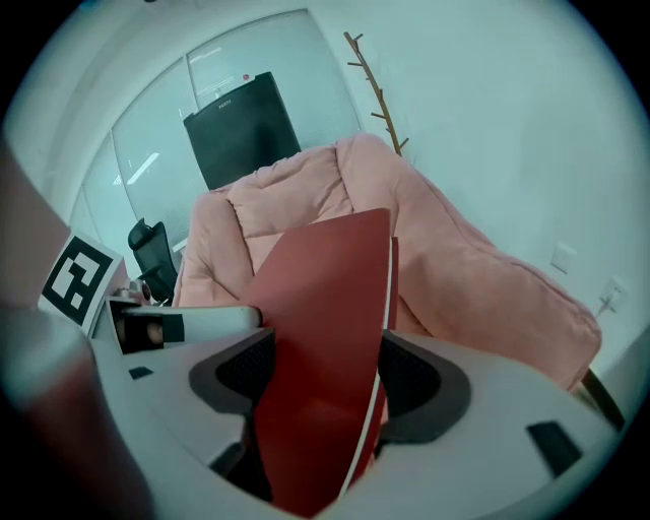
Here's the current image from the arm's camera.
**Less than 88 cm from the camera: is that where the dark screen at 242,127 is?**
Yes

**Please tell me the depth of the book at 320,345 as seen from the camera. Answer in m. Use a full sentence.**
In camera coordinates, the book at 320,345 has a depth of 0.084 m.

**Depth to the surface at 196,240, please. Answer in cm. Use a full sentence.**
The surface at 196,240 sits 33.1 cm from the camera.

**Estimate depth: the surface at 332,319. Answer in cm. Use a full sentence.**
The distance between the lens and the surface at 332,319 is 9.4 cm.

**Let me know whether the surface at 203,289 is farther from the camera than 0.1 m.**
Yes

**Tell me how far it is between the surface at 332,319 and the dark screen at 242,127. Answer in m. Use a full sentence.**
The actual distance between the surface at 332,319 and the dark screen at 242,127 is close to 0.685 m.

